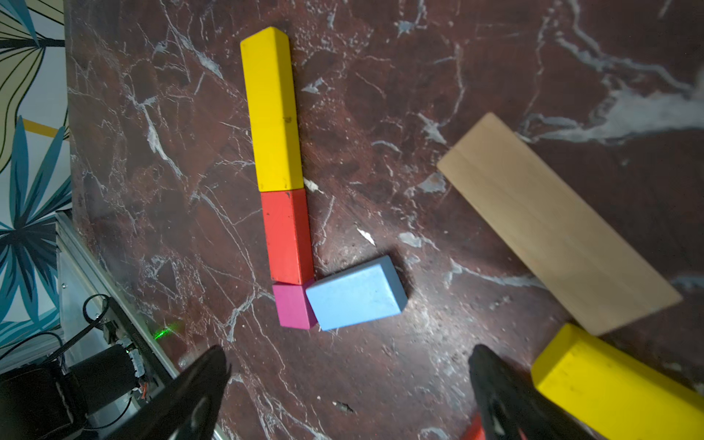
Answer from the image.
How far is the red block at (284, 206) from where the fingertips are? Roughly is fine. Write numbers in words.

ten centimetres

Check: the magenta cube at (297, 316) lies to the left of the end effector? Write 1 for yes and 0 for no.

1

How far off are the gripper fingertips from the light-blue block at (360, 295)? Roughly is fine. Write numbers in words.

five centimetres

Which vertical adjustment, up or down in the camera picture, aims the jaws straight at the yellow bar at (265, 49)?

up

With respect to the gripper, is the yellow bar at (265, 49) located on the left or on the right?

left

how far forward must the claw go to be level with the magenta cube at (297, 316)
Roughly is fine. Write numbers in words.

six centimetres

